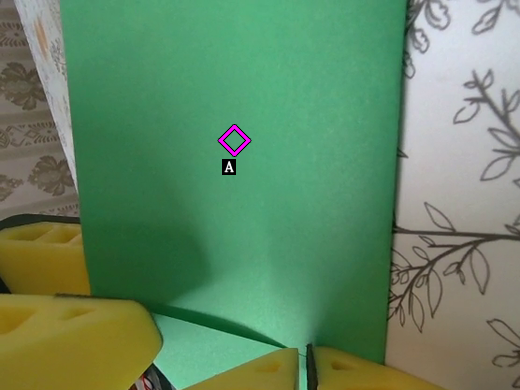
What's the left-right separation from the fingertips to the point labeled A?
1.6 cm to the left
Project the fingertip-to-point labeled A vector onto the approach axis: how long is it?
Around 1.0 cm
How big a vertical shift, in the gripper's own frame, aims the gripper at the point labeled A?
5.5 cm up
